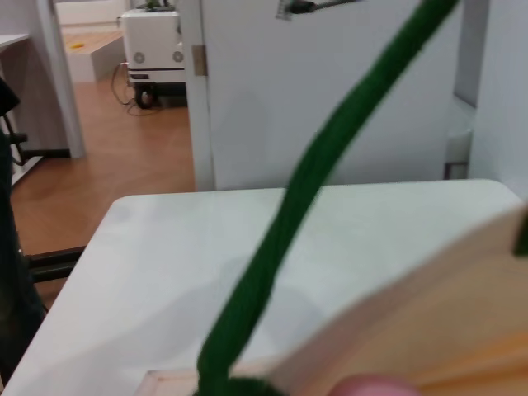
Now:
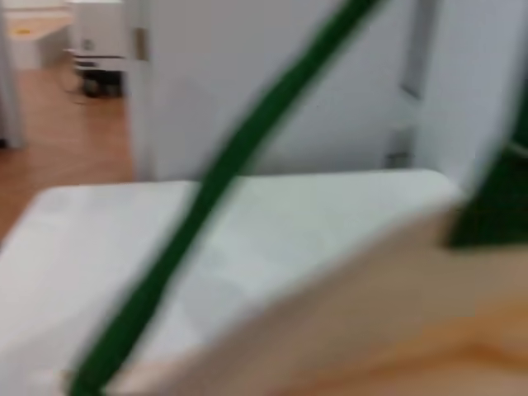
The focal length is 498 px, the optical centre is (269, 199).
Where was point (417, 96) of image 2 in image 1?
[474, 105]
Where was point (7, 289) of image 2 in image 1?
[90, 292]
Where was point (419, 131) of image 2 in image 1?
[476, 139]
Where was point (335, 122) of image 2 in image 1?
[390, 131]
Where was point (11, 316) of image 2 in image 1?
[95, 316]
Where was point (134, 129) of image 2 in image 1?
[197, 141]
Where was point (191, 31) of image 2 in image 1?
[252, 48]
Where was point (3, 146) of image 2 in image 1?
[67, 156]
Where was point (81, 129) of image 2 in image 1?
[136, 139]
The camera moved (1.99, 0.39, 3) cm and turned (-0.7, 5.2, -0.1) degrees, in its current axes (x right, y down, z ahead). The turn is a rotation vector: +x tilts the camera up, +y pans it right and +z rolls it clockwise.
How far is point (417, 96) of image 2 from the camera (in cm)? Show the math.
Same point in image 1: (474, 105)
Lens distortion: small
Corrected for the turn = (474, 105) rotated by (0.7, -5.2, 0.1) degrees = (423, 102)
Disparity in x = 423 − 417 = 6 px, too small to triangulate
Depth by eye ≈ 91.6 cm
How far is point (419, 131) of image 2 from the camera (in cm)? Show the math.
Same point in image 1: (476, 139)
Lens distortion: small
Corrected for the turn = (476, 139) rotated by (0.7, -5.2, 0.1) degrees = (425, 135)
Disparity in x = 425 − 419 = 6 px, too small to triangulate
Depth by eye ≈ 93.5 cm
